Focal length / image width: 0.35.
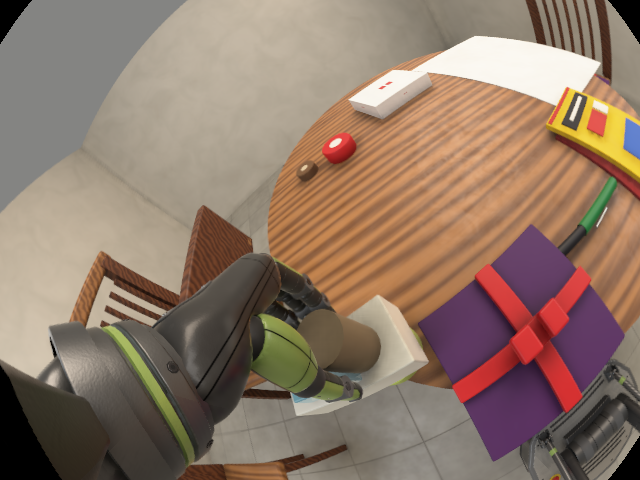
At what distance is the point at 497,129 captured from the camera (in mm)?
406

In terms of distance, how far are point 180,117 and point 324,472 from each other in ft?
11.640

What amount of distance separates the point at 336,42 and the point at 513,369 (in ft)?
10.634

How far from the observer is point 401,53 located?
7.542ft

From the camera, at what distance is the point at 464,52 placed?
2.173ft

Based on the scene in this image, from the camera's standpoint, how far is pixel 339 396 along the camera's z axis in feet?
0.386

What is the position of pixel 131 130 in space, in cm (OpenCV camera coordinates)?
(-241.1, -140.1, 193.4)

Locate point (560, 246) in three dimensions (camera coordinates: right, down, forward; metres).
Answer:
(0.384, 0.010, 0.213)

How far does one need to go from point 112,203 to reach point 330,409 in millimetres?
3209

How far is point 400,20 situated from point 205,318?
12.444ft

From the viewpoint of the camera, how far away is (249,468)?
523 millimetres

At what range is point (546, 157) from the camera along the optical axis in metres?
0.292

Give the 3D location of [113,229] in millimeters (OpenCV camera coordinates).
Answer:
(-2363, -120, 1822)

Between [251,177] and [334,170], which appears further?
[251,177]

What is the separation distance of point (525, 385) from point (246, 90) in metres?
3.044

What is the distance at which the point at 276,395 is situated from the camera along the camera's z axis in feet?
3.538

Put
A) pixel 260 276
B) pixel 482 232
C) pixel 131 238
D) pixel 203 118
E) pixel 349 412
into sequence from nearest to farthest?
pixel 260 276 < pixel 482 232 < pixel 349 412 < pixel 131 238 < pixel 203 118

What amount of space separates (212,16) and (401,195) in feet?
9.736

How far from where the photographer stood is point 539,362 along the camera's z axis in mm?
110

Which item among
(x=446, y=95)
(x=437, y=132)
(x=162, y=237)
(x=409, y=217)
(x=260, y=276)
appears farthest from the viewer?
(x=162, y=237)

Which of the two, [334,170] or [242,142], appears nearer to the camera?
[334,170]

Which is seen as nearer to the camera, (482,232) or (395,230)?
(482,232)

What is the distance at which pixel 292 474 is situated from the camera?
2.709ft
